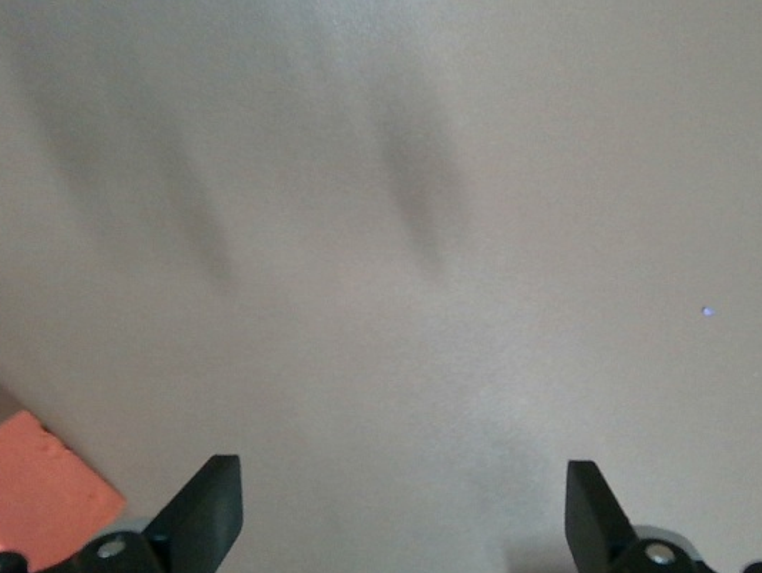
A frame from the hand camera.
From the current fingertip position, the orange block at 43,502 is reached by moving 6 inches to the left, 2 inches down and 3 inches forward.
